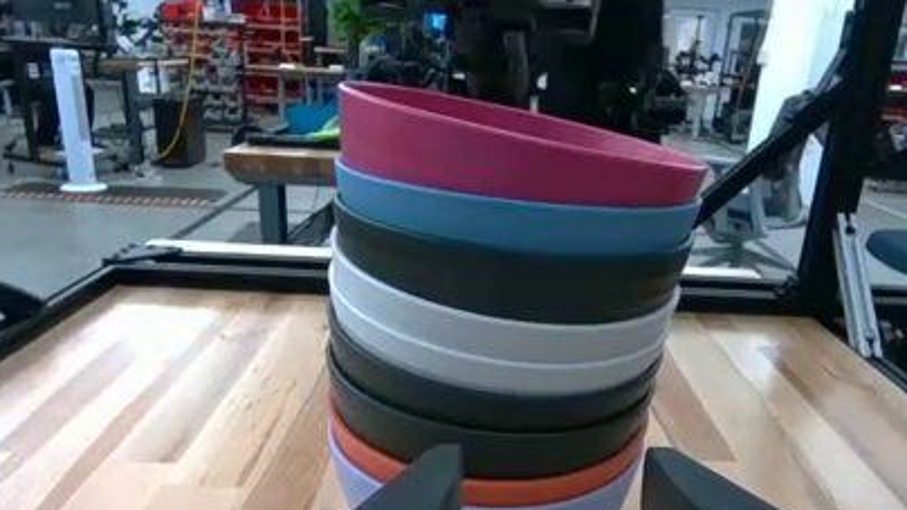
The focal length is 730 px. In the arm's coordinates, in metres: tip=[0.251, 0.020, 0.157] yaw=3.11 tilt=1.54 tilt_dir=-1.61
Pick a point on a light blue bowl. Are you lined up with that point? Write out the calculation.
Light blue bowl: pixel (497, 223)
Where the gripper would land if it went straight down: below the picture
Error right in the picture ≈ -0.012 m
Error up in the picture ≈ 0.127 m
Picture right, in the arm's axes = (cos(yaw), sin(yaw)) = (cos(3.11), sin(3.11)) = (-1.000, 0.032)
Picture up, in the arm's axes = (-sin(yaw), cos(yaw)) = (-0.032, -1.000)
Move = error right * picture right + error up * picture up = -0.012 * (-1.000, 0.032) + 0.127 * (-0.032, -1.000) = (0.008, -0.127) m
Target = tip + move = (0.251, 0.020) + (0.008, -0.127) = (0.259, -0.107) m
Length of the move = sqrt(0.008^2 + (-0.127)^2) = 0.127 m
Lined up (within 0.02 m)? 0.127 >= 0.02, so no
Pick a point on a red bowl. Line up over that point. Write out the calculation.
Red bowl: pixel (427, 138)
Where the gripper would land if it went straight down: below the picture
Error right in the picture ≈ -0.033 m
Error up in the picture ≈ 0.131 m
Picture right, in the arm's axes = (cos(yaw), sin(yaw)) = (cos(3.11), sin(3.11)) = (-1.000, 0.032)
Picture up, in the arm's axes = (-sin(yaw), cos(yaw)) = (-0.032, -1.000)
Move = error right * picture right + error up * picture up = -0.033 * (-1.000, 0.032) + 0.131 * (-0.032, -1.000) = (0.029, -0.132) m
Target = tip + move = (0.251, 0.020) + (0.029, -0.132) = (0.280, -0.112) m
Length of the move = sqrt(0.029^2 + (-0.132)^2) = 0.135 m
Lined up before the move (within 0.02 m)? 0.135 >= 0.02, so no
